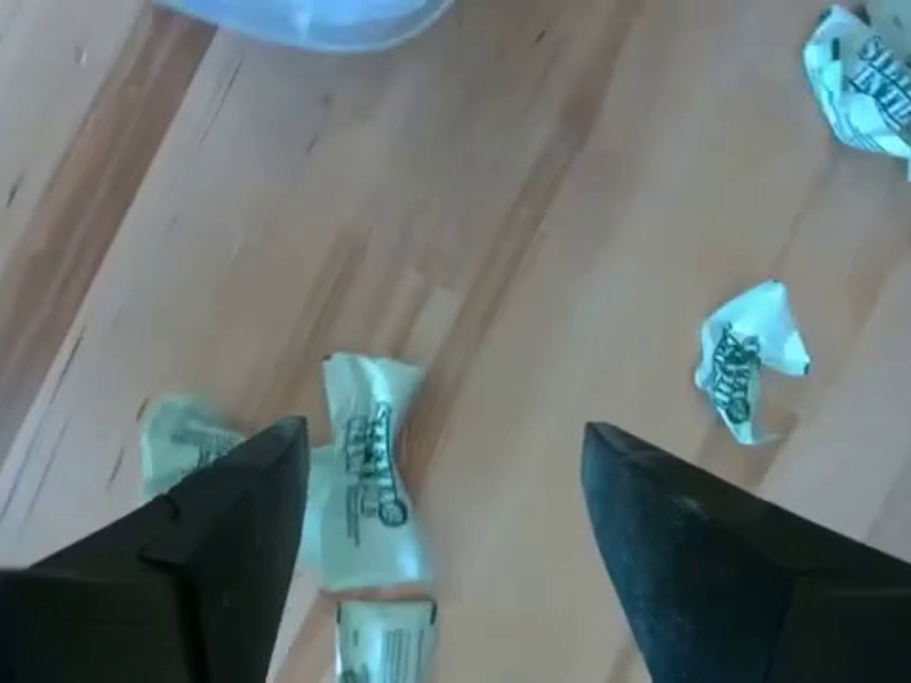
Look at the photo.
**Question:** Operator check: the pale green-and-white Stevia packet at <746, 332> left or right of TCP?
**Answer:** right

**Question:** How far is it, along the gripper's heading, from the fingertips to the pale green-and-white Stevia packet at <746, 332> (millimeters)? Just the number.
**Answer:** 80

